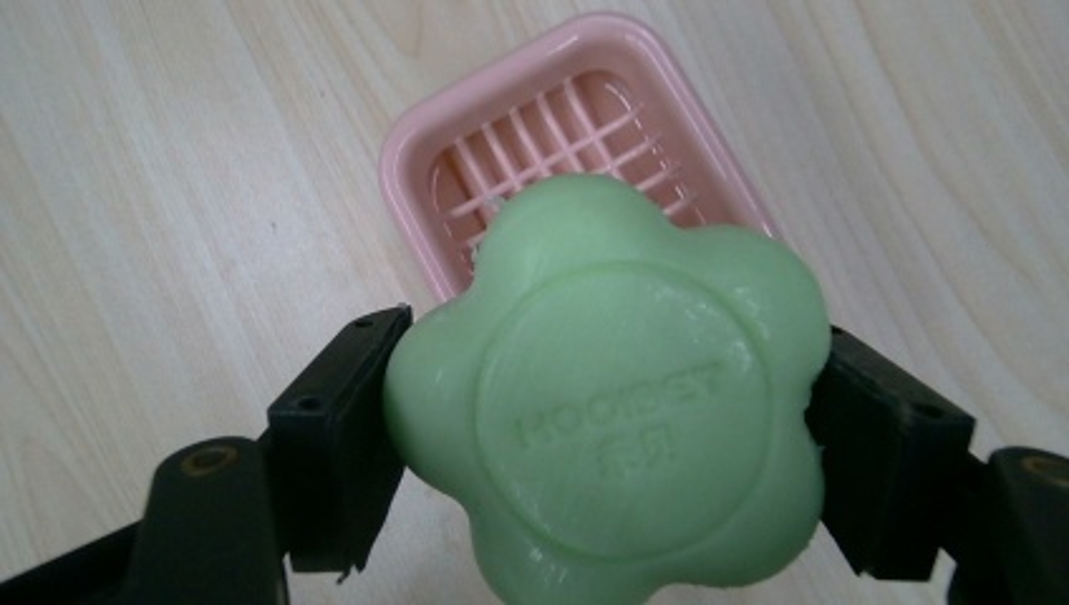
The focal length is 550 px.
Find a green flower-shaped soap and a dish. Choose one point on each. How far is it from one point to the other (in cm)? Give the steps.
Green flower-shaped soap: at (611, 389), depth ≈ 6.7 cm
Dish: at (568, 139), depth ≈ 15.7 cm
Gap in the image plane ≈ 5.7 cm
Depth gap = 15.7 - 6.7 = 9.0 cm
Straight-line distance = sqrt(gap in the image plane^2 + depth gap^2) = sqrt(5.7^2 + 9.0^2) = 10.7 cm
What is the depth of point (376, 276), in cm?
17.5
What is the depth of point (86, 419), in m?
0.176
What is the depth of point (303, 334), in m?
0.175
